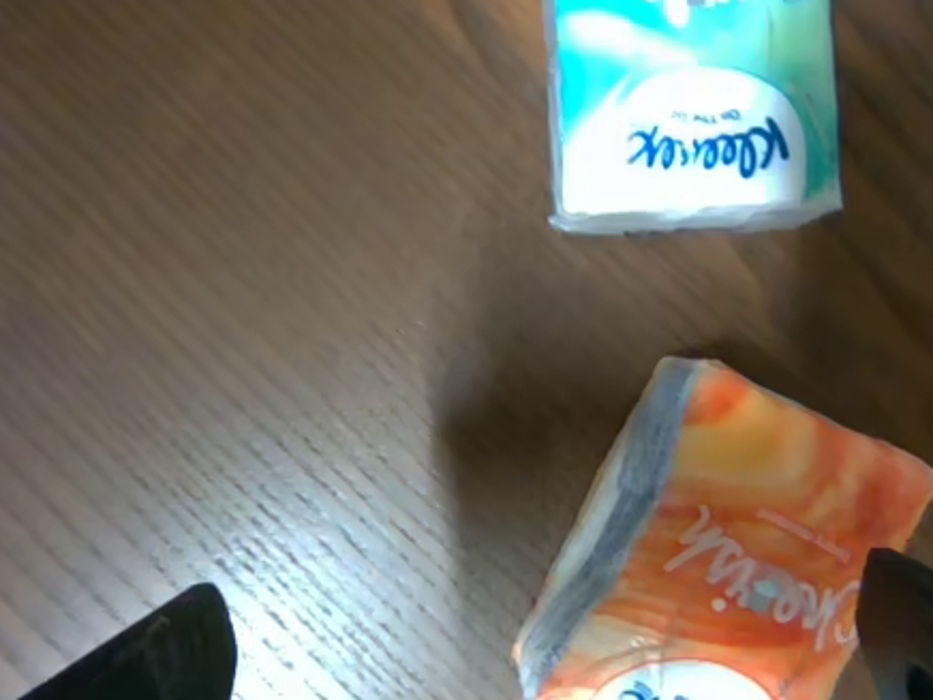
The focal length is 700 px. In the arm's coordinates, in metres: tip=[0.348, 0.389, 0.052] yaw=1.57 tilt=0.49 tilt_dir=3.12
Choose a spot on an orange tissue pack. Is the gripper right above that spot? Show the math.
Orange tissue pack: pixel (735, 559)
Going straight down, the gripper lands at: (522, 551)
Error right in the image ≈ 0.036 m
Error up in the image ≈ 0.005 m
Image right, in the arm's axes = (cos(yaw), sin(yaw)) = (cos(1.57), sin(1.57)) = (0.001, 1.000)
Image up, in the arm's axes = (-sin(yaw), cos(yaw)) = (-1.000, 0.001)
Move = error right × image right + error up × image up = 0.036 × (0.001, 1.000) + 0.005 × (-1.000, 0.001) = (-0.005, 0.036) m
Goal = tip + move = (0.348, 0.389) + (-0.005, 0.036) = (0.343, 0.425) m
Distance to move = √((-0.005)² + 0.036²) = 0.036 m
Lined up (within 0.02 m)? 0.036 ≥ 0.02, so no
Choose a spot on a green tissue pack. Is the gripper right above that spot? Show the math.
Green tissue pack: pixel (692, 101)
Going straight down, the gripper lands at: (522, 551)
Error right in the image ≈ 0.029 m
Error up in the image ≈ 0.085 m
Image right, in the arm's axes = (cos(yaw), sin(yaw)) = (cos(1.57), sin(1.57)) = (0.001, 1.000)
Image up, in the arm's axes = (-sin(yaw), cos(yaw)) = (-1.000, 0.001)
Move = error right × image right + error up × image up = 0.029 × (0.001, 1.000) + 0.085 × (-1.000, 0.001) = (-0.085, 0.029) m
Goal = tip + move = (0.348, 0.389) + (-0.085, 0.029) = (0.263, 0.418) m
Distance to move = √((-0.085)² + 0.029²) = 0.090 m
Lined up (within 0.02 m)? 0.090 ≥ 0.02, so no
